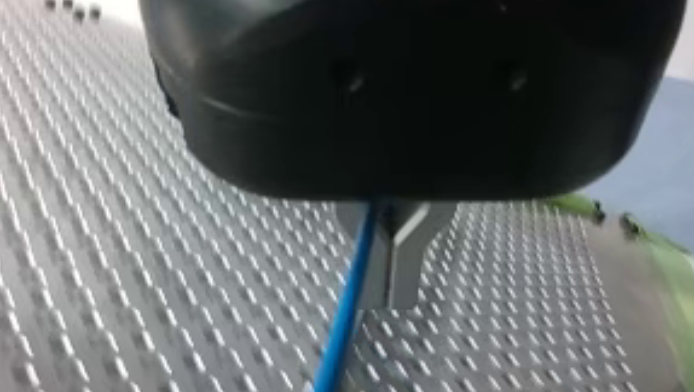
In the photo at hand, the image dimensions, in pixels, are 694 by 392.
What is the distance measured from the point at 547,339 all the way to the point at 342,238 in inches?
4.84

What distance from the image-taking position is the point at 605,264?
52.6 centimetres

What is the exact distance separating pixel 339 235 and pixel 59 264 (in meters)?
0.17

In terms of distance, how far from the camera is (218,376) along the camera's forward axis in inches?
10.07

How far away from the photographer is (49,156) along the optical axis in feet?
1.26

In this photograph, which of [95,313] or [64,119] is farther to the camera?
[64,119]

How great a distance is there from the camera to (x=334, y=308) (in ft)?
1.09

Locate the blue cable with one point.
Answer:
[325, 388]

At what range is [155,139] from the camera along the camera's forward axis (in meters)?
0.46

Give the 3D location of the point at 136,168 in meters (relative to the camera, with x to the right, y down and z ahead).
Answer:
(-0.116, -0.015, 0.406)

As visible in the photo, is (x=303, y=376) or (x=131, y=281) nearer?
(x=303, y=376)

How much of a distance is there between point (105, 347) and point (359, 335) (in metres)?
0.11

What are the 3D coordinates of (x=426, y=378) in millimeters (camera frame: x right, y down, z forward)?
(33, 76, 300)

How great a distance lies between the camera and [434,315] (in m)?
0.36

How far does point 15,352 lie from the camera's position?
23.3cm

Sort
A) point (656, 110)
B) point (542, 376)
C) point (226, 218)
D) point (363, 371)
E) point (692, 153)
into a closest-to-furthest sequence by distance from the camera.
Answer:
point (363, 371) → point (542, 376) → point (226, 218) → point (692, 153) → point (656, 110)

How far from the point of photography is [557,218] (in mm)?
600
